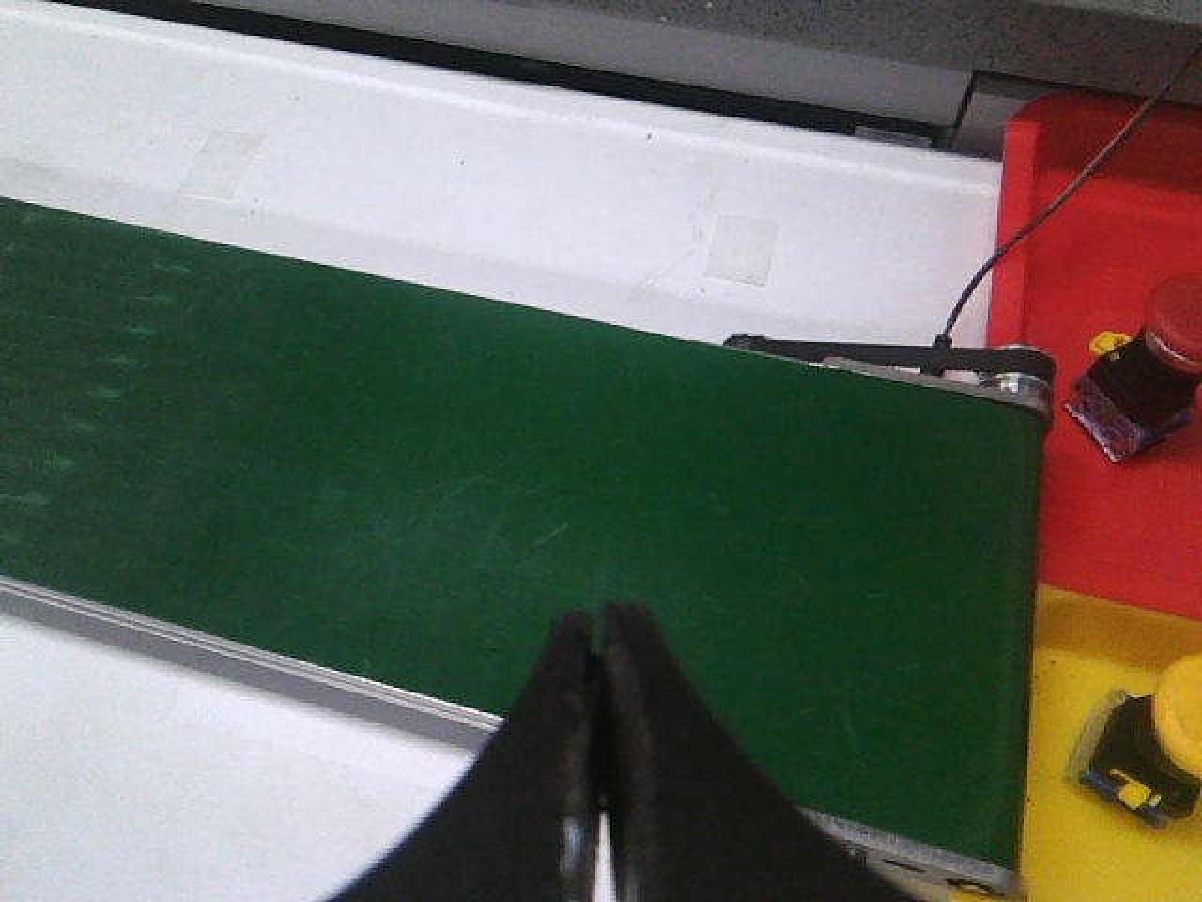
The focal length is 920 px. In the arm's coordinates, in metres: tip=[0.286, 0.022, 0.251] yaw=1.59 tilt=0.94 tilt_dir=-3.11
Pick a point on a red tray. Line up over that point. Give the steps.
Red tray: at (1120, 521)
Going straight down, the gripper lands at: (632, 876)
Error right in the picture ≈ 0.198 m
Error up in the picture ≈ 0.133 m
Picture right, in the arm's axes = (cos(yaw), sin(yaw)) = (cos(1.59), sin(1.59)) = (-0.019, 1.000)
Picture up, in the arm's axes = (-sin(yaw), cos(yaw)) = (-1.000, -0.019)
Move = error right · picture right + error up · picture up = 0.198 · (-0.019, 1.000) + 0.133 · (-1.000, -0.019) = (-0.137, 0.195) m
Goal = tip + move = (0.286, 0.022) + (-0.137, 0.195) = (0.149, 0.217) m
Length of the move = √((-0.137)² + 0.195²) = 0.238 m
Lined up before moving (within 0.02 m)? 0.238 ≥ 0.02, so no
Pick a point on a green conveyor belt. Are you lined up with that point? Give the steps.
Green conveyor belt: at (348, 470)
Going straight down, the gripper lands at: (632, 876)
Error right in the picture ≈ -0.094 m
Error up in the picture ≈ 0.126 m
Picture right, in the arm's axes = (cos(yaw), sin(yaw)) = (cos(1.59), sin(1.59)) = (-0.019, 1.000)
Picture up, in the arm's axes = (-sin(yaw), cos(yaw)) = (-1.000, -0.019)
Move = error right · picture right + error up · picture up = -0.094 · (-0.019, 1.000) + 0.126 · (-1.000, -0.019) = (-0.124, -0.096) m
Goal = tip + move = (0.286, 0.022) + (-0.124, -0.096) = (0.162, -0.074) m
Length of the move = √((-0.124)² + (-0.096)²) = 0.157 m
Lined up (within 0.02 m)? 0.157 ≥ 0.02, so no
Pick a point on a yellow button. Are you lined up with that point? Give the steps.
Yellow button: at (1178, 690)
Going straight down, the gripper lands at: (632, 876)
Error right in the picture ≈ 0.158 m
Error up in the picture ≈ 0.045 m
Picture right, in the arm's axes = (cos(yaw), sin(yaw)) = (cos(1.59), sin(1.59)) = (-0.019, 1.000)
Picture up, in the arm's axes = (-sin(yaw), cos(yaw)) = (-1.000, -0.019)
Move = error right · picture right + error up · picture up = 0.158 · (-0.019, 1.000) + 0.045 · (-1.000, -0.019) = (-0.048, 0.157) m
Goal = tip + move = (0.286, 0.022) + (-0.048, 0.157) = (0.238, 0.179) m
Length of the move = √((-0.048)² + 0.157²) = 0.164 m
Lined up (within 0.02 m)? 0.164 ≥ 0.02, so no
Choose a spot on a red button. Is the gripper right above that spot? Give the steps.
Red button: at (1174, 305)
Going straight down, the gripper lands at: (632, 876)
Error right in the picture ≈ 0.198 m
Error up in the picture ≈ 0.179 m
Picture right, in the arm's axes = (cos(yaw), sin(yaw)) = (cos(1.59), sin(1.59)) = (-0.019, 1.000)
Picture up, in the arm's axes = (-sin(yaw), cos(yaw)) = (-1.000, -0.019)
Move = error right · picture right + error up · picture up = 0.198 · (-0.019, 1.000) + 0.179 · (-1.000, -0.019) = (-0.183, 0.195) m
Goal = tip + move = (0.286, 0.022) + (-0.183, 0.195) = (0.103, 0.217) m
Length of the move = √((-0.183)² + 0.195²) = 0.267 m
Lined up (within 0.02 m)? 0.267 ≥ 0.02, so no
